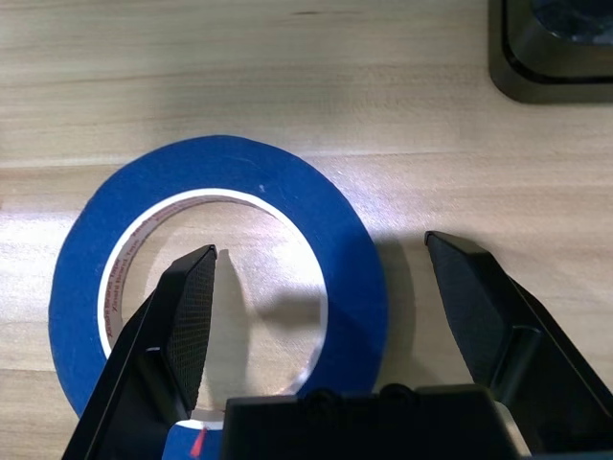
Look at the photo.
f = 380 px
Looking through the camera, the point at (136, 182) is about 0.155 meters away.
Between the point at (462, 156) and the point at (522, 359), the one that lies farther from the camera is the point at (462, 156).
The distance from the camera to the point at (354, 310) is 0.137 meters.
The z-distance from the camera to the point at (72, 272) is 0.154 meters.
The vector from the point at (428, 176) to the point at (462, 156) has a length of 0.015 meters.
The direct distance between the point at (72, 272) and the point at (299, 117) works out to 0.114 meters.
